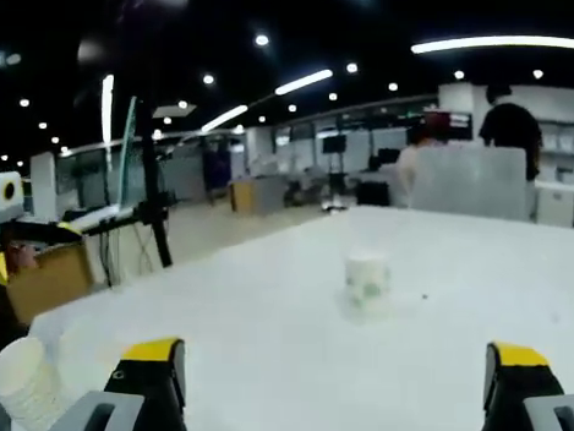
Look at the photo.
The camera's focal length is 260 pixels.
[request] How far is the surface at (x=474, y=292) away from the surface at (x=219, y=109)? Answer in a sentence.
[reply] The segment joining the surface at (x=474, y=292) and the surface at (x=219, y=109) has a length of 6.21m.
[request] Camera-to-surface at (x=170, y=320) range? Answer in a sentence.
[reply] By my estimate, the surface at (x=170, y=320) is 0.34m from the camera.
[request] Along the viewing direction, how far away is the surface at (x=219, y=109)? Answer in a sentence.
[reply] Relative to the camera, the surface at (x=219, y=109) sits at a depth of 5.62m.
[request] Is it the case that the surface at (x=474, y=292) is closer to the camera than the surface at (x=417, y=32)?
[reply] yes
[request] Give the depth of the surface at (x=305, y=194) relative to the camera. Answer in a sentence.
[reply] The distance from the camera to the surface at (x=305, y=194) is 5.81m.
[request] camera to the surface at (x=280, y=65) distance pls
Answer in a sentence.
[reply] Looking through the camera, the surface at (x=280, y=65) is about 3.95m away.
[request] Has the surface at (x=458, y=269) got more than 0.6m of space between it and the camera?
[reply] no
